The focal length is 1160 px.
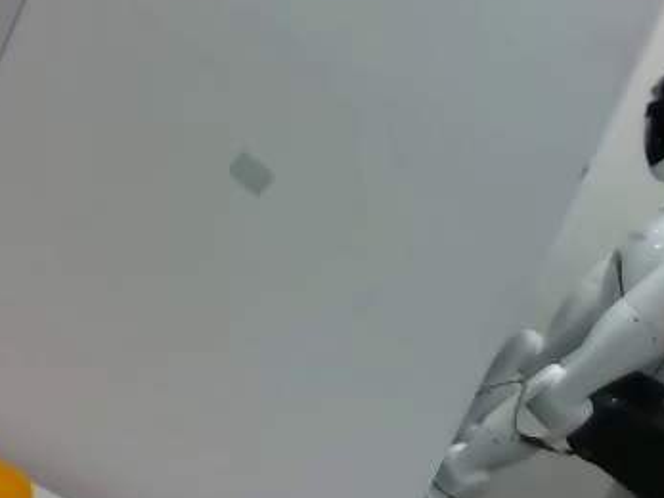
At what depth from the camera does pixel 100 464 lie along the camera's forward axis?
83.0 centimetres

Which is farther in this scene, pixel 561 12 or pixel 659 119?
pixel 659 119

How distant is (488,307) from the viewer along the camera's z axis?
816 millimetres

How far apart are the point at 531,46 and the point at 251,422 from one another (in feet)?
1.06

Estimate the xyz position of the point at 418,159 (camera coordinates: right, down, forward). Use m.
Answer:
(0.059, -0.061, 0.809)

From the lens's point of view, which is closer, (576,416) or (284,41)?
(284,41)

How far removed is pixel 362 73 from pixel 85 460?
33.8 cm

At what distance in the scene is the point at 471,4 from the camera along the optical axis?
80.0 centimetres

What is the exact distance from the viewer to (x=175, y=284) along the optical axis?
81.9 centimetres

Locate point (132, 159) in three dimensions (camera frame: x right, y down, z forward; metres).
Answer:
(-0.140, -0.063, 0.813)

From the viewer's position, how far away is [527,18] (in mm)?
801

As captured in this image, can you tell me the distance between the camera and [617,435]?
196.4 cm

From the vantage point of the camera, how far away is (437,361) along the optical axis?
2.687 feet

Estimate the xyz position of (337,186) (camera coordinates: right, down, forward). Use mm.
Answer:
(4, -43, 811)

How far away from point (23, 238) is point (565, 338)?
148.9cm

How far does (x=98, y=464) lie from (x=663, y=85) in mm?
1522

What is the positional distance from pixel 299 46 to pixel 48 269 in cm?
23.8

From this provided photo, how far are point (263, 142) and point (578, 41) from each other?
8.73 inches

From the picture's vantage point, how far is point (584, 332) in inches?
83.10

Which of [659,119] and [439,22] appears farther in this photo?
[659,119]

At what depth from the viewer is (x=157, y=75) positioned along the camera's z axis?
808 millimetres
